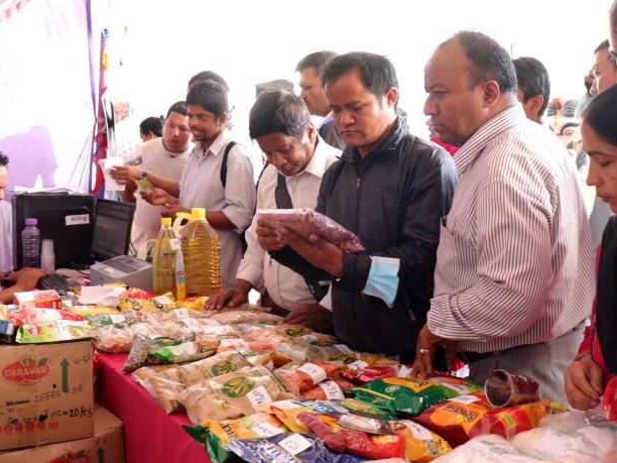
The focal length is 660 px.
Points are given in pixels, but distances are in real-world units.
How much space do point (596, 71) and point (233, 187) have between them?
1.81 meters

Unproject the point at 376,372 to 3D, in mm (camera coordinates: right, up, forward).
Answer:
(182, -381, 1794)

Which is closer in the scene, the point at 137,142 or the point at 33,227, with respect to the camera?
the point at 33,227

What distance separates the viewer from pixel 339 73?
7.05 feet

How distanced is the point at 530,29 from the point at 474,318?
3299mm

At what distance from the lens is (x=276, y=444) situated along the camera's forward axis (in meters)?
1.25

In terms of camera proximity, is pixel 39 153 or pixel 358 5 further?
pixel 358 5

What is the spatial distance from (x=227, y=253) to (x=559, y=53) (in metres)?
2.47

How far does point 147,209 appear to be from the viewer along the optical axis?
448cm

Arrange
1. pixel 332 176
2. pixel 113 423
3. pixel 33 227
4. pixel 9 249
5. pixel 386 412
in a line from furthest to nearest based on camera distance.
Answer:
pixel 9 249 → pixel 33 227 → pixel 332 176 → pixel 113 423 → pixel 386 412

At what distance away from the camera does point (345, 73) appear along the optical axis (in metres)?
2.14

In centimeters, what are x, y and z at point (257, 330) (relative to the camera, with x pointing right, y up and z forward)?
(-18, -35, 230)

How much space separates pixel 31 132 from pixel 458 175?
4.00 meters

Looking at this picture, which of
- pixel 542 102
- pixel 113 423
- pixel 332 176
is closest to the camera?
pixel 113 423

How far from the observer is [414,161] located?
2.13 metres

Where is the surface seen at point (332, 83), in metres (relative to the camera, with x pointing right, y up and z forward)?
(0.08, 0.48, 2.15)

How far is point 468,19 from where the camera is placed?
484cm

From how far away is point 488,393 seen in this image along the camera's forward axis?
1.48 meters

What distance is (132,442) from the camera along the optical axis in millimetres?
1958

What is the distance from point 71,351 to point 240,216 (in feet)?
5.86

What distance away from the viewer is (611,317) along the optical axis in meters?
1.37

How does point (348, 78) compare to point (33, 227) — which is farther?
point (33, 227)

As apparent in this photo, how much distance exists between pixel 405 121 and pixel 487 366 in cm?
90
